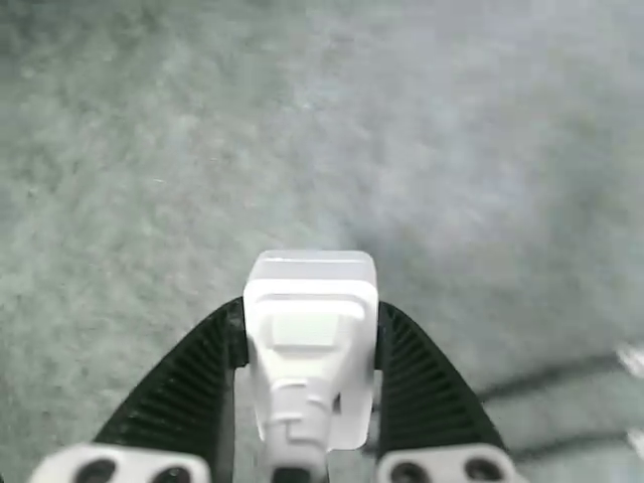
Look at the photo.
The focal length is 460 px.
What's the depth to the spot at pixel column 172, row 71?
a. 0.289 m
b. 0.552 m
c. 0.151 m
c. 0.151 m

What's the camera's distance to the spot at pixel column 578, row 267?
a. 0.087 m
b. 0.189 m
b. 0.189 m

Seen from the camera, which is farther off, the spot at pixel column 68, row 130 or the spot at pixel column 472, row 290?
a. the spot at pixel column 472, row 290
b. the spot at pixel column 68, row 130
a. the spot at pixel column 472, row 290

